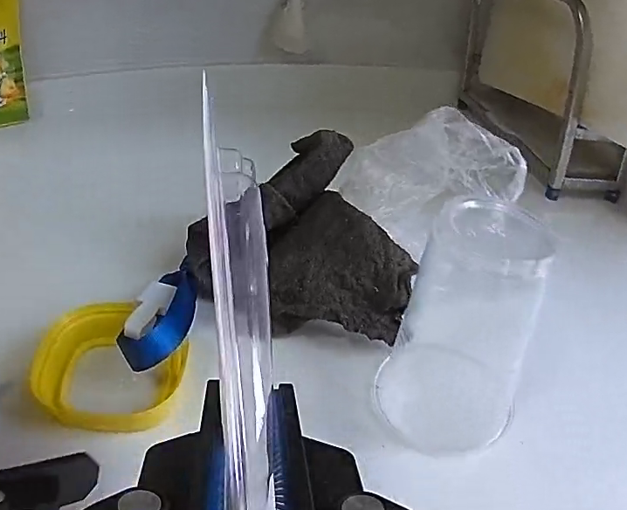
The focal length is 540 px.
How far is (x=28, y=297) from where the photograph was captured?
0.925ft

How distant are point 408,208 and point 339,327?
71 millimetres

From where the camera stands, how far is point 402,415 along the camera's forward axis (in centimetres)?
22.5

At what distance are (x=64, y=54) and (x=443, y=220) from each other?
491mm

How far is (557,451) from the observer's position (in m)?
0.219

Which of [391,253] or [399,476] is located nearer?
[399,476]

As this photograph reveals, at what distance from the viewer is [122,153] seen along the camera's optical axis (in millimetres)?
447

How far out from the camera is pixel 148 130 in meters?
0.490

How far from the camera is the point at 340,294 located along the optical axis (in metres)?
0.261

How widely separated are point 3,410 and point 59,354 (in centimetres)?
4.0

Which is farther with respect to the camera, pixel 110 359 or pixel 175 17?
pixel 175 17

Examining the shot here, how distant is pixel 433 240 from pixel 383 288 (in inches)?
2.98

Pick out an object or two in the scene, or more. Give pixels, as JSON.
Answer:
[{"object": "blister pack card", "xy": [238, 295]}]

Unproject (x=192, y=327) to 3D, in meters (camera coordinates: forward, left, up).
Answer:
(0.271, 0.062, -0.037)

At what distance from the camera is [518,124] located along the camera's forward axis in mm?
478

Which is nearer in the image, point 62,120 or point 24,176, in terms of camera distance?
point 24,176

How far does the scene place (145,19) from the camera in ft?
1.665

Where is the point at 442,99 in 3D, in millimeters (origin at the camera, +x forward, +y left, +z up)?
(591, -151, 178)
